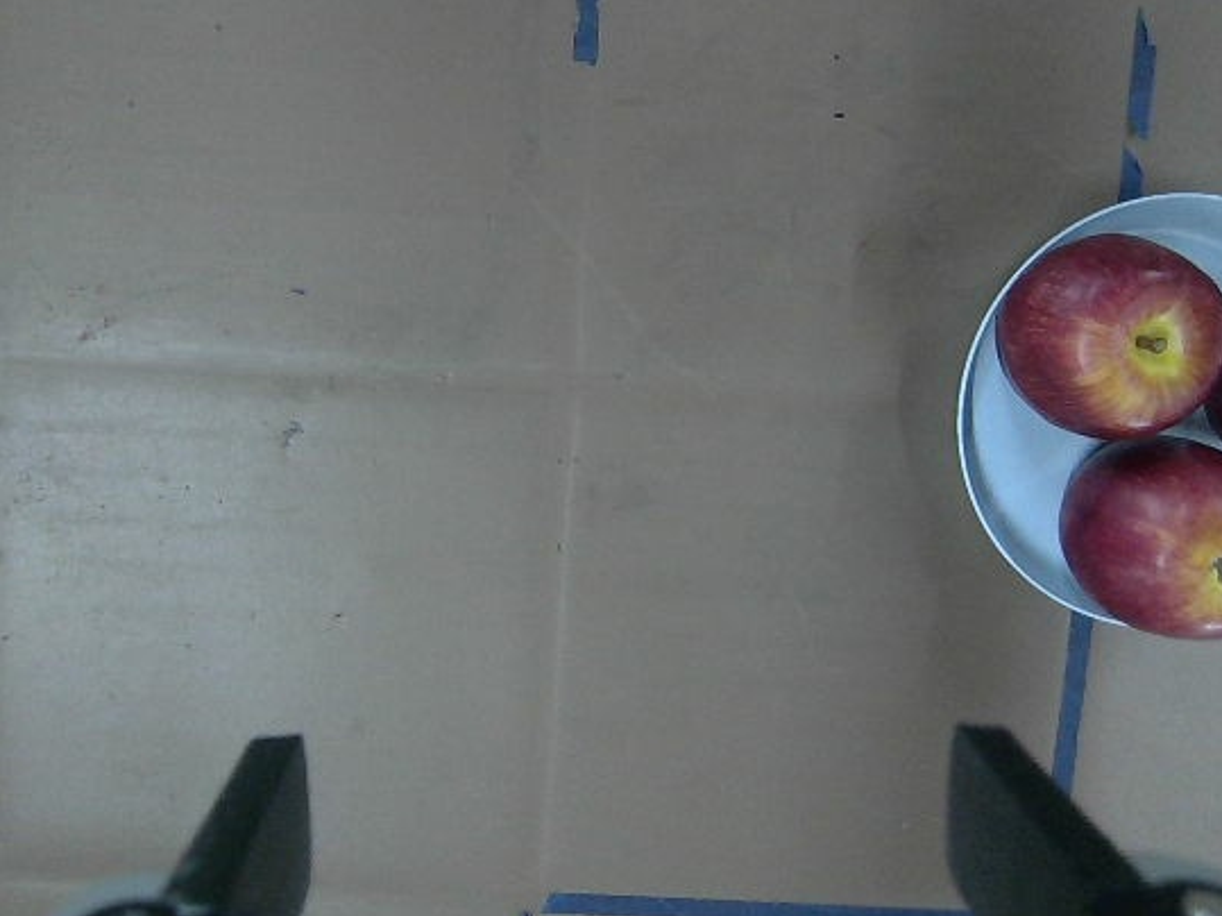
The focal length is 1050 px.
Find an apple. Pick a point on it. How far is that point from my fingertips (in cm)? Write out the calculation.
Where the fingertips would meet: at (624, 763), depth ~ 16.0 cm
Apple: at (1112, 329), depth ~ 38.5 cm
Ahead = object depth - fingertip depth = 38.5 - 16.0 = 22.5 cm
Right of the fingertips ~ 19.5 cm
Down from the fingertips ~ -7.5 cm
Straight-line distance = sqrt(ahead**2 + right**2 + down**2) = sqrt(22.5**2 + 19.5**2 + (-7.5)**2) = 30.7 cm
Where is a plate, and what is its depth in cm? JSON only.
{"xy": [1021, 461], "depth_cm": 45.6}
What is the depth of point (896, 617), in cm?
46.6
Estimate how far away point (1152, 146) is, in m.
0.448
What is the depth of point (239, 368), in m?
0.448
